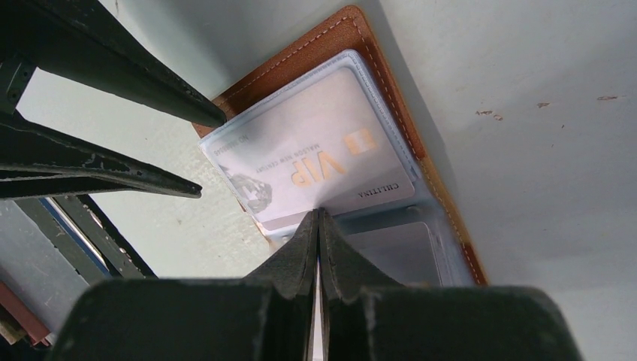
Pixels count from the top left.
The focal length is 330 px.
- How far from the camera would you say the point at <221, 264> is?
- 8.8 in
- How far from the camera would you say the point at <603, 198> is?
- 4.1 in
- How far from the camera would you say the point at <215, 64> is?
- 5.8 in
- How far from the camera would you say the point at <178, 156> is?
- 7.5 in
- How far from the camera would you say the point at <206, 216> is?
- 8.1 in
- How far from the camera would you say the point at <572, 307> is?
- 5.0 in
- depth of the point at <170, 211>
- 8.7 in
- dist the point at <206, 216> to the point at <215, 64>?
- 3.9 in
